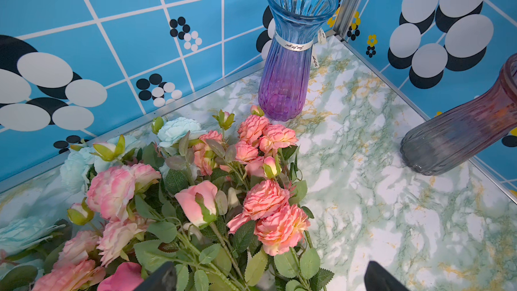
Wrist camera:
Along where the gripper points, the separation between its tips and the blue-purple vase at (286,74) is 31.0 cm.
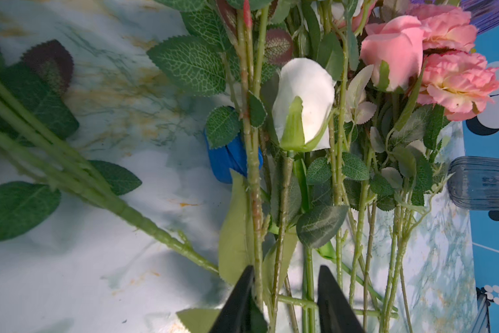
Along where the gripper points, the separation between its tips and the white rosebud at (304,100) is 7.5 cm.
